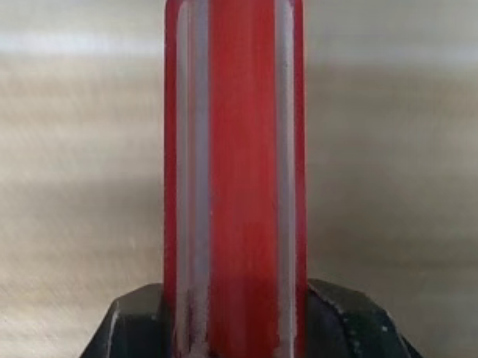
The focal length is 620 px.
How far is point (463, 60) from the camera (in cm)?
15.1
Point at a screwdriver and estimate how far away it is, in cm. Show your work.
Pixel: (236, 279)
Endpoints: (164, 282), (305, 280)
Size in the image = √((305 - 164)² + (282 - 280)²) = 141 px
Physical size ≈ 2.2 cm
Distance from the camera = focal length × physical size / size in the image = 620 × 2.2 / 141 = 9.7 cm
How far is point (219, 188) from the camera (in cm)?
9.3
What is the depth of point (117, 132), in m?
0.150
